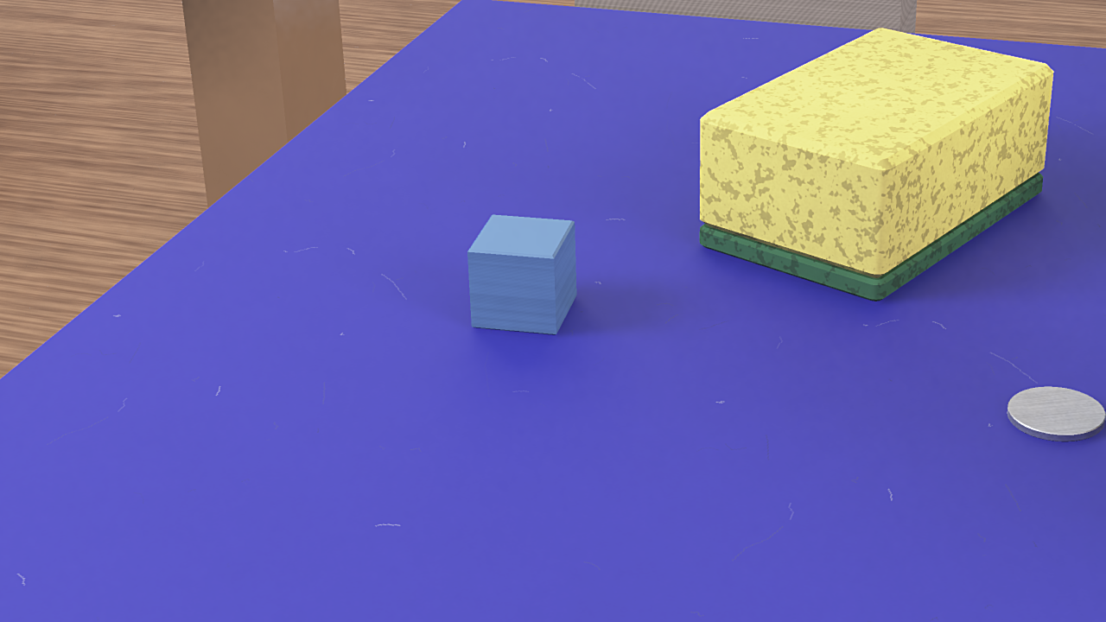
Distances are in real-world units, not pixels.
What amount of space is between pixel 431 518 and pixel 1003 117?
20.0 centimetres

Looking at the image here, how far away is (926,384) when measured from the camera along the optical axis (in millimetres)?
426

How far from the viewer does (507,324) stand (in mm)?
454

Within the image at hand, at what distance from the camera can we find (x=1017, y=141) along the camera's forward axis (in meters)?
0.50

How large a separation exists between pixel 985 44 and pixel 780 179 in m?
0.19

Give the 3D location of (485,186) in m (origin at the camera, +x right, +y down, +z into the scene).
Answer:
(-0.020, -0.036, 0.536)

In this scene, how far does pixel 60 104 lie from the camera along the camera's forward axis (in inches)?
95.28

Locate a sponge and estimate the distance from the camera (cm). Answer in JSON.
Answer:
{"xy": [873, 160], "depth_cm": 44.9}

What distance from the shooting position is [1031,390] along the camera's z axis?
1.373ft

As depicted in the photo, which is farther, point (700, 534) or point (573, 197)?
point (573, 197)

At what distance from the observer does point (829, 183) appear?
1.504 ft

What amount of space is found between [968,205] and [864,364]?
0.239ft

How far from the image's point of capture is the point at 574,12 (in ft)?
2.21

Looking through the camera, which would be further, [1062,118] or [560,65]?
[560,65]

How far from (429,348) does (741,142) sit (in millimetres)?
96

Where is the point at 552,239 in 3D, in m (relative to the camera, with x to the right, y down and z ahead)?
(0.000, -0.017, 0.451)

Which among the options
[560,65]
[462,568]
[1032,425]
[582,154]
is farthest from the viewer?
[560,65]

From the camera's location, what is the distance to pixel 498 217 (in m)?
0.46
